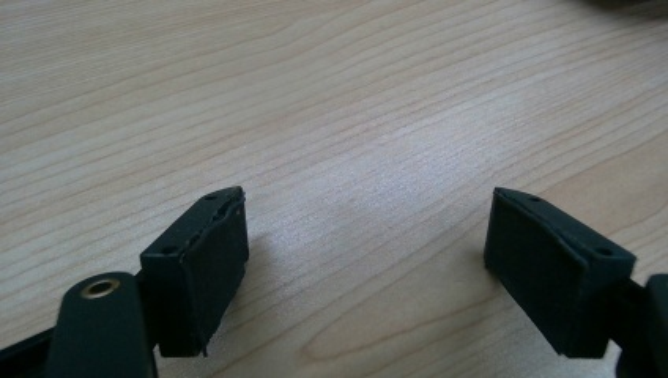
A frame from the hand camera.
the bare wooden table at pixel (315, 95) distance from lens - 5.4 inches
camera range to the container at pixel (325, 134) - Not in frame
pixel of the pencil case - Not in frame
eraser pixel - Not in the image
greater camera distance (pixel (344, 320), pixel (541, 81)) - Pixel (541, 81)
